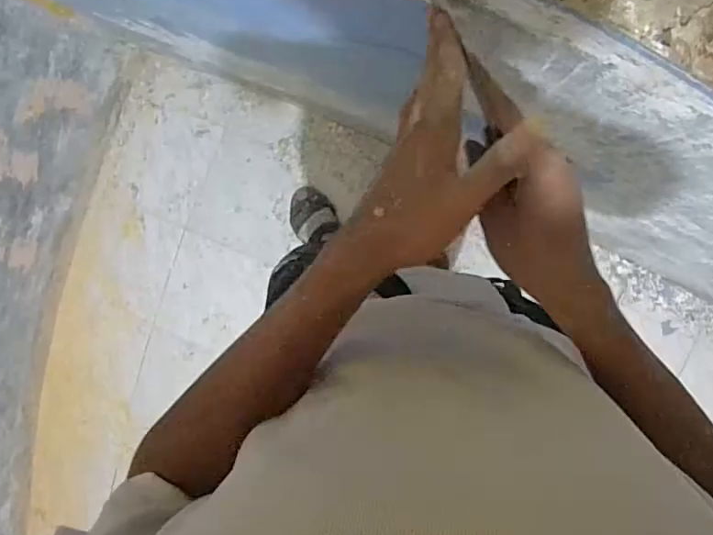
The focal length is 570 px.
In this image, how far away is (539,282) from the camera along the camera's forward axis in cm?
33.9

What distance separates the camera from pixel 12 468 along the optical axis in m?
1.567

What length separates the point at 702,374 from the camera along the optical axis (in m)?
1.504

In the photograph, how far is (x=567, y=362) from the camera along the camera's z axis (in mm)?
337

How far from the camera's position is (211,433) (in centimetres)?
34.0

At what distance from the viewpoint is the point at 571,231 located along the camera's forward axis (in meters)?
0.337

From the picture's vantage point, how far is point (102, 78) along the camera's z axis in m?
1.384

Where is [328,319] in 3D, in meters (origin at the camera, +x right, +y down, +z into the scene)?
(-0.017, 0.031, 0.338)

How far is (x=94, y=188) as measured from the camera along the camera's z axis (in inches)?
62.46

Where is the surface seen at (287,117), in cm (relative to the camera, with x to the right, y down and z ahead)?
(-20.0, -41.9, 154.3)

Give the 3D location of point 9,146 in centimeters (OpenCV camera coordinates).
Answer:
(-82.6, -29.8, 113.1)

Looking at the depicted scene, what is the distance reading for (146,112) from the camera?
1.555 m
